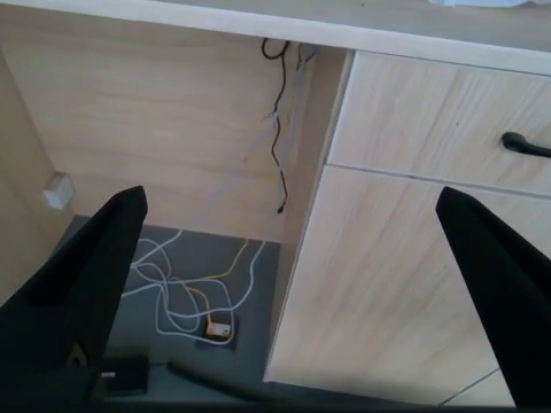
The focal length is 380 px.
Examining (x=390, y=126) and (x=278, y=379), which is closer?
(x=390, y=126)

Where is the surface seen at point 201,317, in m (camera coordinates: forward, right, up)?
(1.122, -0.216, -0.329)

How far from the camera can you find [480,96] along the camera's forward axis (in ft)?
1.093

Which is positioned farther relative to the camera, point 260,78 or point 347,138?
point 260,78

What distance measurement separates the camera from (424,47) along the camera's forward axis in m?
0.306

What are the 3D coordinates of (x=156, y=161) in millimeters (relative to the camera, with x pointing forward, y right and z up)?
(1089, -336, 128)

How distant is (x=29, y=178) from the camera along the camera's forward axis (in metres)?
1.035

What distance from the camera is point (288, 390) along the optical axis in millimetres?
1016

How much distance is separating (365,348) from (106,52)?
857mm

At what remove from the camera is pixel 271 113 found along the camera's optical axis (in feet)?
3.083

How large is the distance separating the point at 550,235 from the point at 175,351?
930 millimetres

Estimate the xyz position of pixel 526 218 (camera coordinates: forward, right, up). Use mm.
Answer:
(439, 287, -14)

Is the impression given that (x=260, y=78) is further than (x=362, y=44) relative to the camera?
Yes

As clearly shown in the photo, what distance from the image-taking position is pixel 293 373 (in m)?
0.919

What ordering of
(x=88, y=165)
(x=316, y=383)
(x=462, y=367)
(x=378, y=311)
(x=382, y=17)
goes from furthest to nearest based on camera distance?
(x=88, y=165) → (x=316, y=383) → (x=462, y=367) → (x=378, y=311) → (x=382, y=17)

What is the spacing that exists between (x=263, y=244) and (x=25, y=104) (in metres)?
0.785

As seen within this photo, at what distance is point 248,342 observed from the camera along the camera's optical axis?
108.8 cm

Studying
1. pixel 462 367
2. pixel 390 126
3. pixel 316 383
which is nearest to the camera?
pixel 390 126

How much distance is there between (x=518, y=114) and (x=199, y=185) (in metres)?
0.919

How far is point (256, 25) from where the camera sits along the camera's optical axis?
1.025 ft

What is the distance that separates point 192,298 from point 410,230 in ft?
2.749

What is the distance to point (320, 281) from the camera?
58.0cm

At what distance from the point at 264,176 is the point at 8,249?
0.719 meters
